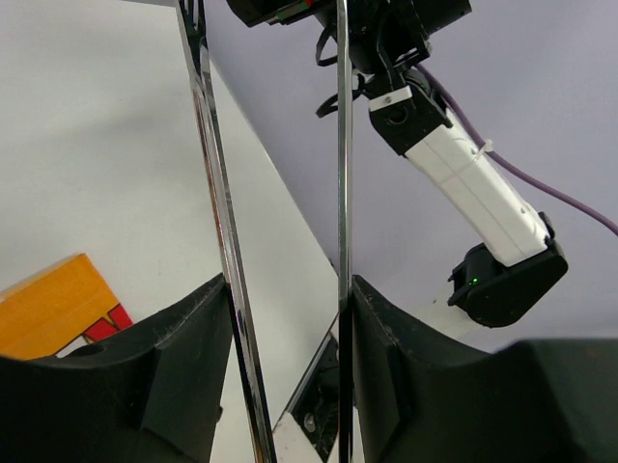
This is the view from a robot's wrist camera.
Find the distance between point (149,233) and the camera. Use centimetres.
Approx. 50.9 centimetres

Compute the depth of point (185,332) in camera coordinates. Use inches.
Approx. 3.5 inches

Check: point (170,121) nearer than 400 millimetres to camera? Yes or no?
No

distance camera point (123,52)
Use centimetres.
Approx. 58.2 centimetres

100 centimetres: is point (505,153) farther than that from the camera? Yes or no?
No

